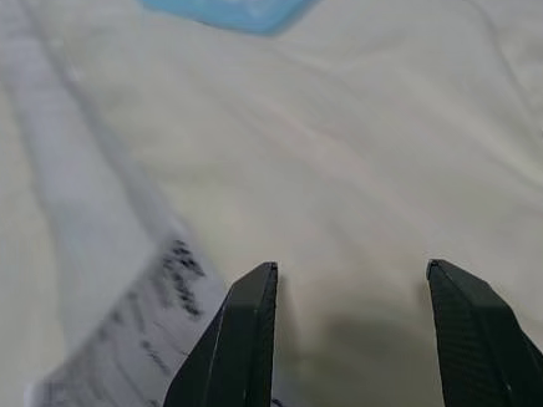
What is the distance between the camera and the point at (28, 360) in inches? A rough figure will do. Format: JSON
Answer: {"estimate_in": 7}
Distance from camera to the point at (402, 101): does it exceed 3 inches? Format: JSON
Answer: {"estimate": true}
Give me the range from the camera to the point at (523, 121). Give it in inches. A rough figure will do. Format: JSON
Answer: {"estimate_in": 6}
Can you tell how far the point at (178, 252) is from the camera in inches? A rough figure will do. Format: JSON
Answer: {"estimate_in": 6}
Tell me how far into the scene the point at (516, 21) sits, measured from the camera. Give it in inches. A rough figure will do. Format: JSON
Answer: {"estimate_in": 7}
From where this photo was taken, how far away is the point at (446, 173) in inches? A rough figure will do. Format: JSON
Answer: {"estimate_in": 6}
